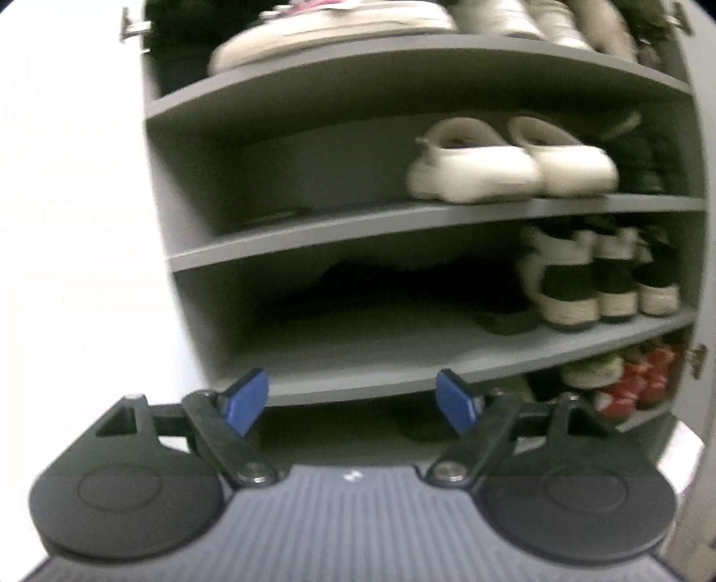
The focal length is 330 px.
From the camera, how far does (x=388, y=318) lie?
498 mm

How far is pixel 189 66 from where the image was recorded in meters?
0.29

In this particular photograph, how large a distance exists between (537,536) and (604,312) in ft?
1.42

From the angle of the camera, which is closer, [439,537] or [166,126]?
[439,537]

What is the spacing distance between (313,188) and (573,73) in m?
0.47

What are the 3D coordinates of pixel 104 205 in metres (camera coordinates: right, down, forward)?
(-0.227, -0.082, 0.224)

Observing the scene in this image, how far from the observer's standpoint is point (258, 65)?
255 mm

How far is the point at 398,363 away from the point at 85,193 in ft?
1.20

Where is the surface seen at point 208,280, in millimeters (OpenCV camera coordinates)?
(-199, -23, 410)

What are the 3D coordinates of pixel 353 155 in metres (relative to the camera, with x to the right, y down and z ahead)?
(-0.012, -0.252, 0.555)

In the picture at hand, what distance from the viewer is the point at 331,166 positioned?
563mm

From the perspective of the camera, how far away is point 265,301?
0.61 meters

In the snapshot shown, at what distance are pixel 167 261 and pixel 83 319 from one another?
0.13 m

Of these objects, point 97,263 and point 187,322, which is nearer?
point 97,263

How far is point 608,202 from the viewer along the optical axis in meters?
0.28

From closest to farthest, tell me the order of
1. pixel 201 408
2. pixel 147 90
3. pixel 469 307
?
pixel 201 408, pixel 147 90, pixel 469 307

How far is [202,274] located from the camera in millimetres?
394

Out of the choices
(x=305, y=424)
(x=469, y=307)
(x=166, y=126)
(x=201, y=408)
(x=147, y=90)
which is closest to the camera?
(x=201, y=408)

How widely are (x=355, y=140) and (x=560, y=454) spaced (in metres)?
0.58

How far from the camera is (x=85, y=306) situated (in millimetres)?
201

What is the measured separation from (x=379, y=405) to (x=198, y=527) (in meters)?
0.56

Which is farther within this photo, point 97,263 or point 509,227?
point 509,227

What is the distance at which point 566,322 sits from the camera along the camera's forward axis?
361mm
